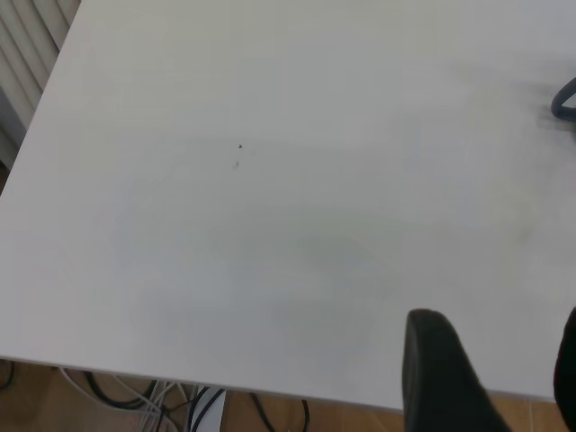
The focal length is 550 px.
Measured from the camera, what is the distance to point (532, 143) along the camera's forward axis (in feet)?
1.821

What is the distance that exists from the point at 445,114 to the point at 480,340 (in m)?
0.236

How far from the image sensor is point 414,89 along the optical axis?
0.586m

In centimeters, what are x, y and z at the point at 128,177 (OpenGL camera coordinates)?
(-16.2, 4.4, -53.9)

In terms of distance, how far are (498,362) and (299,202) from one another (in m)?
0.222

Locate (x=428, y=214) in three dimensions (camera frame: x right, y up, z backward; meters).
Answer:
(0.127, 0.007, -0.519)

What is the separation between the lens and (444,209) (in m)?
0.522

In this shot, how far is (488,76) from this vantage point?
594 mm

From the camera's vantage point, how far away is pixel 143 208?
20.62 inches

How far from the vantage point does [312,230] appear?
513 millimetres

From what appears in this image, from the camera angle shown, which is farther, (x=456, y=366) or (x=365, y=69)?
(x=365, y=69)

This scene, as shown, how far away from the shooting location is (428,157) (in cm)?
54.8

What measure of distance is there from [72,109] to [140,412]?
1.054 meters

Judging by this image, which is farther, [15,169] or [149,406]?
[149,406]

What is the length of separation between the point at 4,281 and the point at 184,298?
16.1cm

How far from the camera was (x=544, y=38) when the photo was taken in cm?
61.7

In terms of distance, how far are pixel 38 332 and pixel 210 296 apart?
14.6 centimetres

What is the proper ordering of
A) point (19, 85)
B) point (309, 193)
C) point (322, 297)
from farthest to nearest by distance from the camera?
1. point (19, 85)
2. point (309, 193)
3. point (322, 297)

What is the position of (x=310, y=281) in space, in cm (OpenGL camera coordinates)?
(1.4, -5.2, -49.0)

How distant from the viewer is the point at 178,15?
2.081ft

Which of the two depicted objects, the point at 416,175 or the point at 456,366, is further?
the point at 416,175

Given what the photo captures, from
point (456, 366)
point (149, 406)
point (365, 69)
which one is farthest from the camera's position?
point (149, 406)

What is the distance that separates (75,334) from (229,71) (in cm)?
31.1
